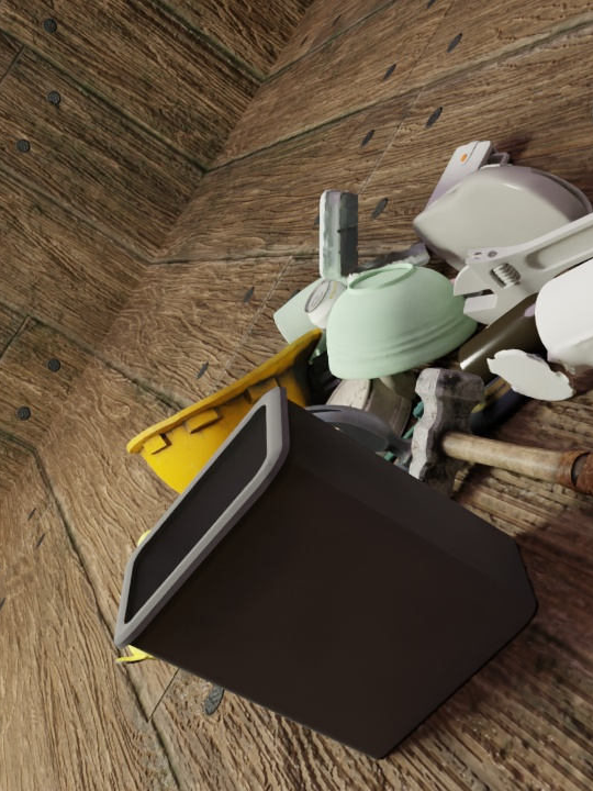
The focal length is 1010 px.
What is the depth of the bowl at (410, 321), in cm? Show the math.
Endpoints: (326, 323), (476, 323)
True size ≈ 14.4 cm
Apparent size = 476 - 326 = 150 px
Distance = focal length × true size / apparent size = 1010 × 14.4 / 150 = 97.0 cm
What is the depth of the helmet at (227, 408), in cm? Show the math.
Endpoints: (143, 460), (322, 335)
True size ≈ 24.5 cm
Apparent size = √((322 - 143)² + (460 - 335)²) = 218 px
Distance = focal length × true size / apparent size = 1010 × 24.5 / 218 = 113.5 cm
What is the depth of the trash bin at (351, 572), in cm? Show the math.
Endpoints: (176, 500), (463, 684)
True size ≈ 23.8 cm
Apparent size = √((463 - 176)² + (684 - 500)²) = 341 px
Distance = focal length × true size / apparent size = 1010 × 23.8 / 341 = 70.5 cm
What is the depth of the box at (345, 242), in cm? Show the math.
Endpoints: (318, 254), (429, 254)
True size ≈ 12.2 cm
Apparent size = 429 - 318 = 111 px
Distance = focal length × true size / apparent size = 1010 × 12.2 / 111 = 111.0 cm
